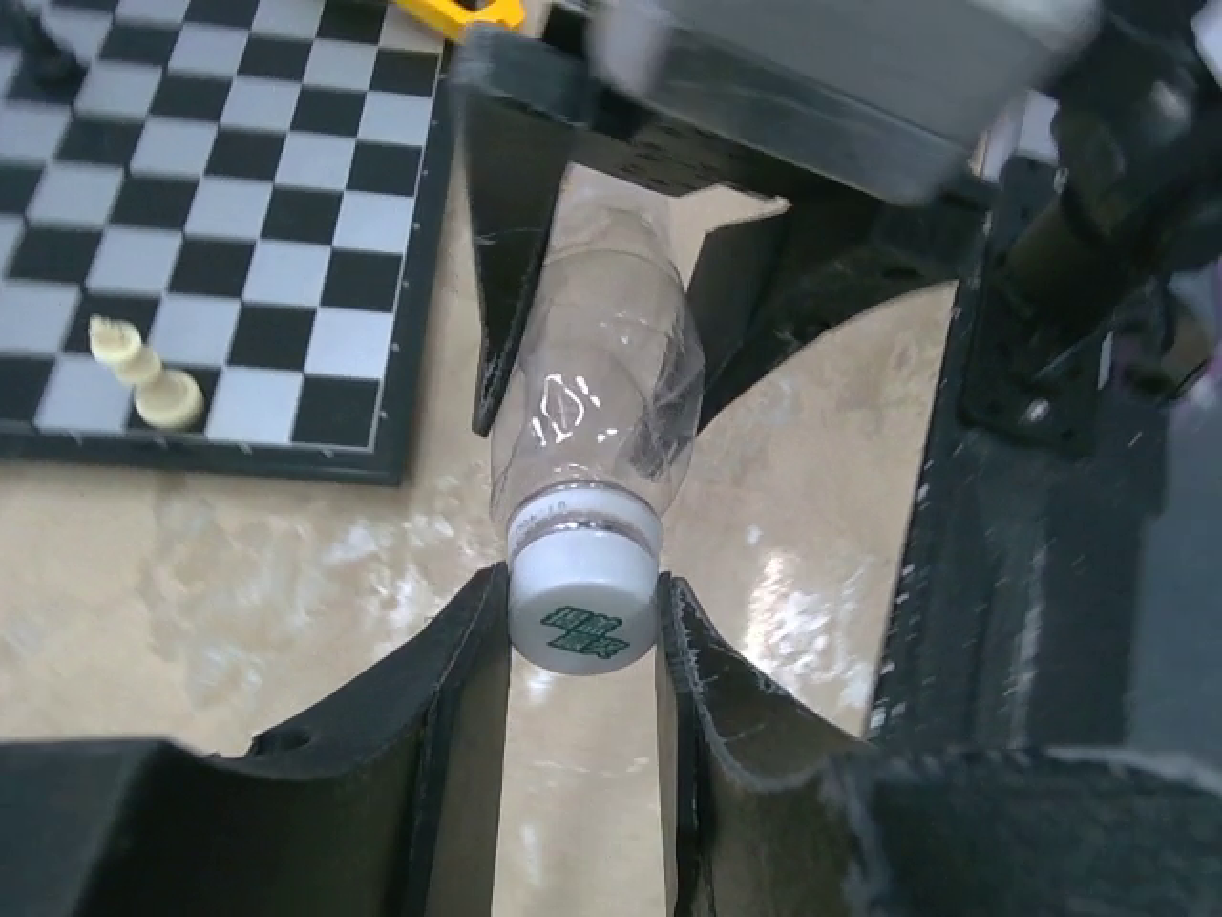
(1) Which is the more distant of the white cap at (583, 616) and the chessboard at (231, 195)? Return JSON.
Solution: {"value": "chessboard"}
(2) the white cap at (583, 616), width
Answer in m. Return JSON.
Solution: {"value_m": 0.027}
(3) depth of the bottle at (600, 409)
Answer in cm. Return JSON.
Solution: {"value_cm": 15.7}
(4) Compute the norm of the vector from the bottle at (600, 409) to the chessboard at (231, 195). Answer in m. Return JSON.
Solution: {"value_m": 0.313}
